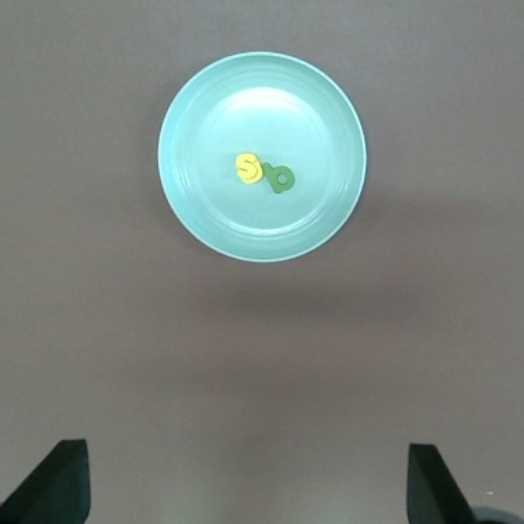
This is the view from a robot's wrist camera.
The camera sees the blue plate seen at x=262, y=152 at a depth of 53.5 cm.
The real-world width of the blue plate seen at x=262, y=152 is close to 19.7 cm.
